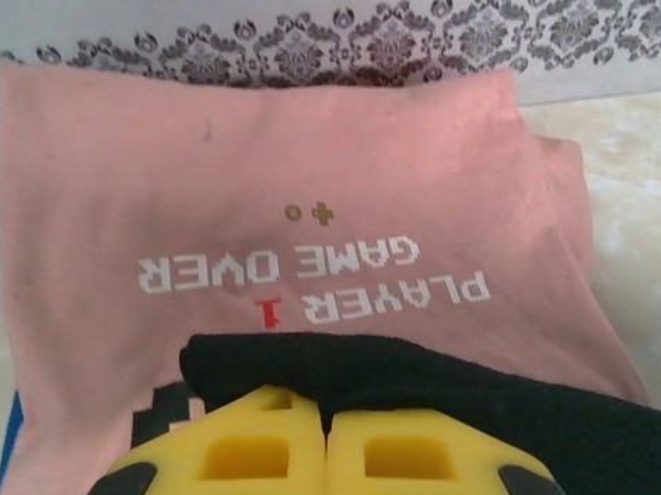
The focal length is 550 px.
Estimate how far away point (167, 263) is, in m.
0.204
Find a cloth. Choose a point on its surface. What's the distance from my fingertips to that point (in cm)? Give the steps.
Where the fingertips would meet: pixel (327, 406), depth ~ 9.4 cm
Cloth: pixel (168, 211), depth ~ 21.0 cm
Ahead = object depth - fingertip depth = 21.0 - 9.4 = 11.6 cm
Right of the fingertips ~ -5.9 cm
Down from the fingertips ~ -3.2 cm
Straight-line distance = sqrt(ahead**2 + right**2 + down**2) = sqrt(11.6**2 + (-5.9)**2 + (-3.2)**2) = 13.4 cm
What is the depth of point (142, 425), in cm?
18.7
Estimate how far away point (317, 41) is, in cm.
34.6
